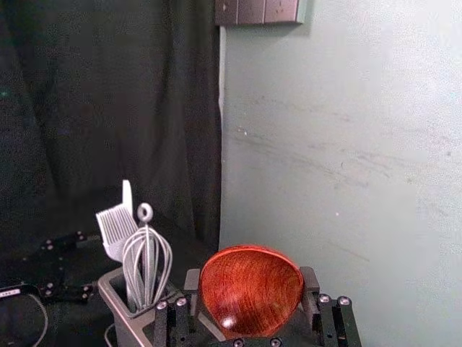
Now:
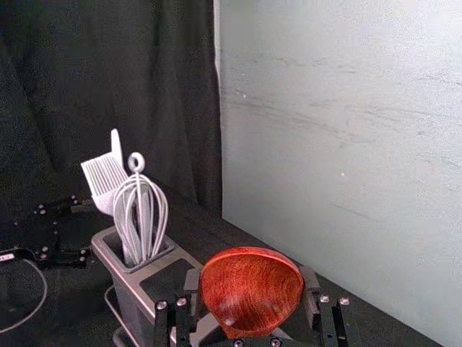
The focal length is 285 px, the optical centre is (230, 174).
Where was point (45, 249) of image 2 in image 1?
[50, 285]
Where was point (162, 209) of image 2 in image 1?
[166, 258]
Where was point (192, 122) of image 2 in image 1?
[194, 155]
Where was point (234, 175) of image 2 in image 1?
[232, 207]
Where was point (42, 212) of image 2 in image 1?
[50, 247]
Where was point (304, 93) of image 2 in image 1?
[301, 135]
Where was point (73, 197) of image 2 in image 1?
[79, 233]
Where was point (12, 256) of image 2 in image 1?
[18, 291]
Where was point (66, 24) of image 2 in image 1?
[83, 64]
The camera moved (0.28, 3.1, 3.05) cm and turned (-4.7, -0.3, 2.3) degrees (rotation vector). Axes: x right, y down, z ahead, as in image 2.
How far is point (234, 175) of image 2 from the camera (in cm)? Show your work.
In image 1: (232, 207)
Lens distortion: small
Without the rotation = (232, 207) rotated by (4.7, 0.3, -2.3) degrees = (234, 183)
Shift in y = 183 - 175 = 8 px, too small to triangulate
Depth by eye ≈ 97.5 cm
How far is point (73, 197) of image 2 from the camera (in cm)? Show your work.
In image 1: (79, 233)
Lens distortion: small
Without the rotation = (79, 233) rotated by (4.7, 0.3, -2.3) degrees = (85, 215)
Shift in y = 215 - 197 = 18 px
Pixels from centre = 215 - 174 = 41 px
Depth = (focal length · move down - pixels from centre · move ahead) / shift = (285 · 3.1 - 41 · 3.05) / 18 = (883.5 - 125.05) / 18 = 758.45 / 18 = 42.1 cm
